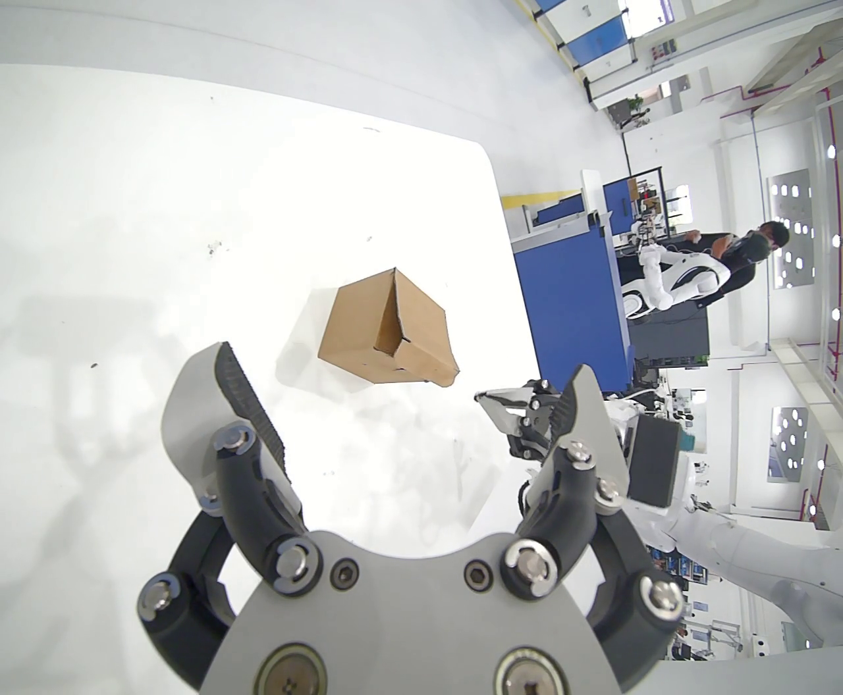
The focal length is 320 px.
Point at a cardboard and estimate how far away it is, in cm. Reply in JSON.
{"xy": [384, 332], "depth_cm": 26.3}
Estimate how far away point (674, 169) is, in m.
5.14
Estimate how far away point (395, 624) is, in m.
0.05
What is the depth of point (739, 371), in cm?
536.7
